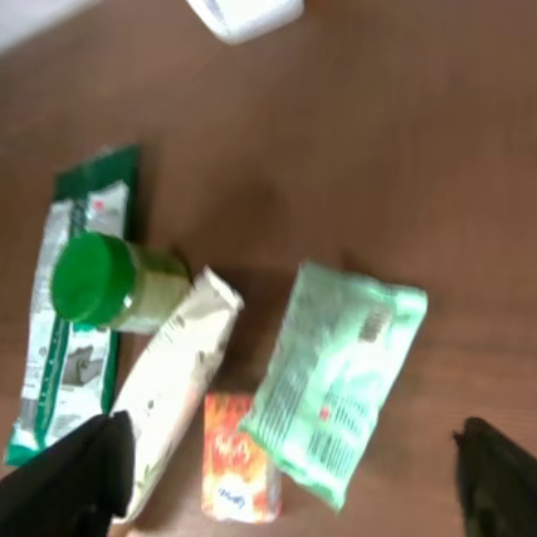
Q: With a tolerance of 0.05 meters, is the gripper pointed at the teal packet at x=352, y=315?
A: No.
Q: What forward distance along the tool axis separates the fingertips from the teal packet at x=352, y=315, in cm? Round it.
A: 18 centimeters or so.
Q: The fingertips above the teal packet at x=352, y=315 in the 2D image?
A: No.
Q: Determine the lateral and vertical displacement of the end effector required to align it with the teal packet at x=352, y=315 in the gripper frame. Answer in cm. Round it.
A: Shift 4 centimeters right and 7 centimeters down.
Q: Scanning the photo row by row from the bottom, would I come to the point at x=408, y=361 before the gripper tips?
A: No.
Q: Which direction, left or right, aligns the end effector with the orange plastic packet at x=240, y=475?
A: Left for the orange plastic packet at x=240, y=475.
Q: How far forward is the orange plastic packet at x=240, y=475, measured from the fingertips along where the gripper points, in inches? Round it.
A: Roughly 6 inches ahead of the tips.
